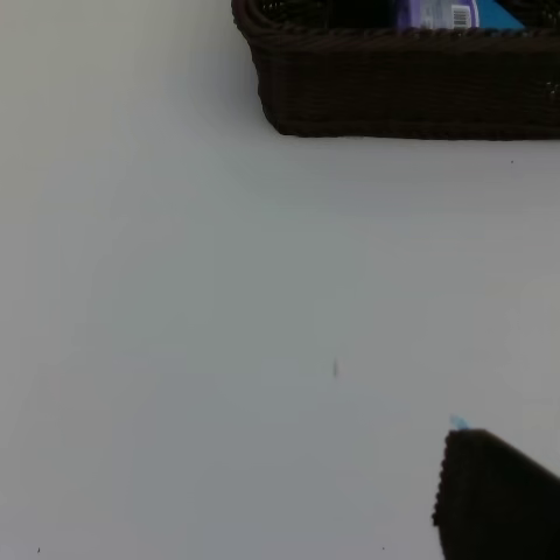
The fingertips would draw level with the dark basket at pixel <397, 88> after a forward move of 38.6 centimetres.
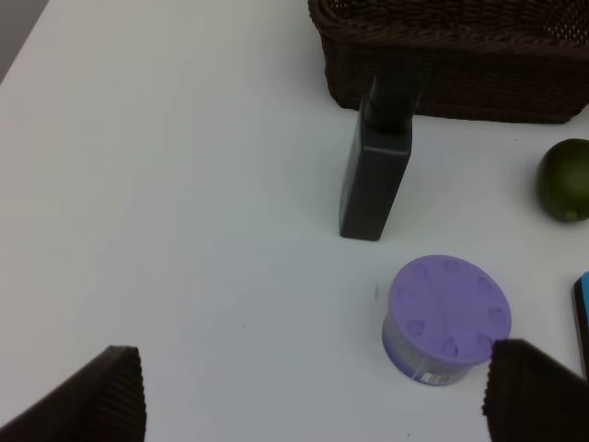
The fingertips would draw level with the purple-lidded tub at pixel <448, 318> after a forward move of 19.3 centimetres.
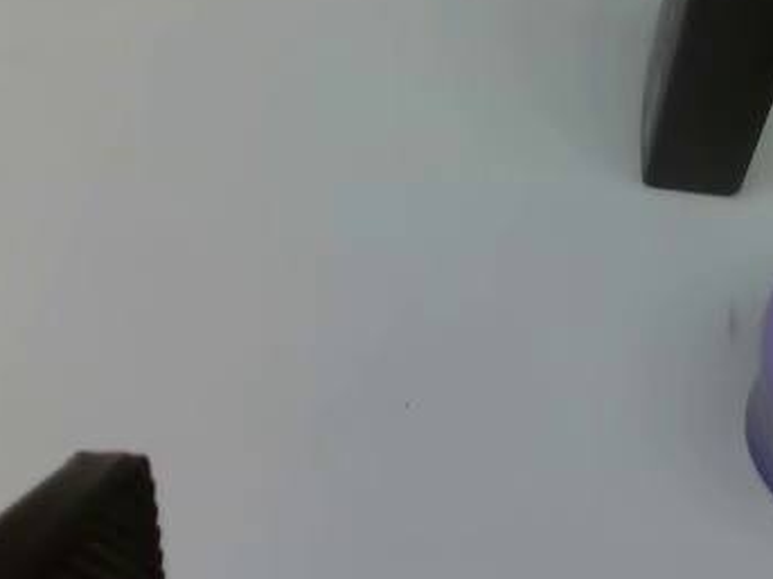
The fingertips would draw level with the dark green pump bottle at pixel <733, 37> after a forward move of 25.4 centimetres.
